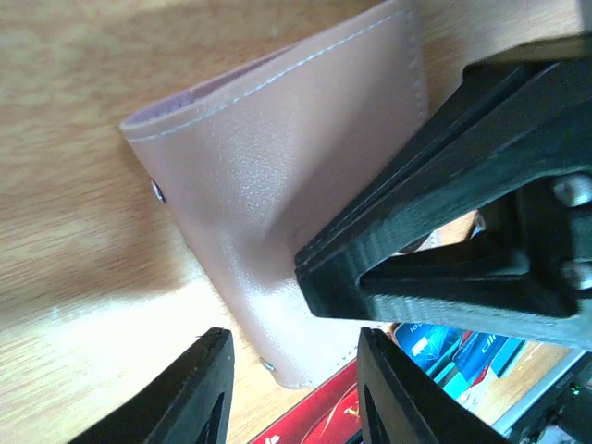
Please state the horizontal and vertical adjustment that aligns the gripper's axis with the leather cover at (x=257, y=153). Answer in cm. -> Shift 0.9 cm to the left and 4.9 cm up.
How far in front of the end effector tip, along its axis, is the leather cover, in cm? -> The leather cover is 1.0 cm ahead.
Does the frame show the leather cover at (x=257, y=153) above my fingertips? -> Yes.
